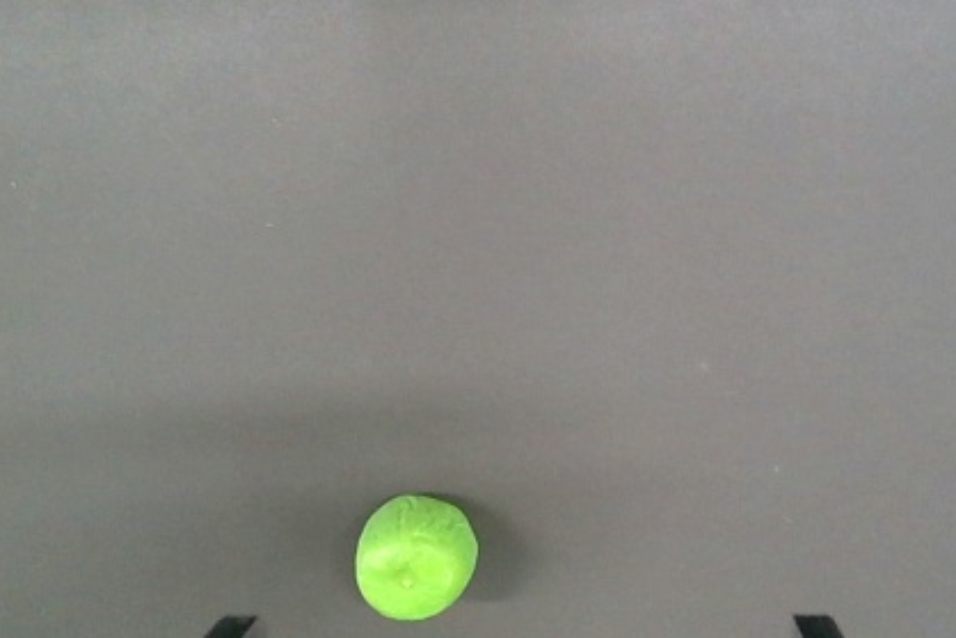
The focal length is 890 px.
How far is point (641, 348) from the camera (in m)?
0.57
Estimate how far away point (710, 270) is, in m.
0.56
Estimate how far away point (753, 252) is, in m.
0.56
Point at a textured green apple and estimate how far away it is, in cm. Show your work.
Pixel: (419, 559)
Edge pixels: (417, 495), (417, 620)
Size in the image = 620 - 495 = 125 px
Real size ≈ 7.8 cm
Depth = focal length * real size / size in the image = 890 * 7.8 / 125 = 55.5 cm
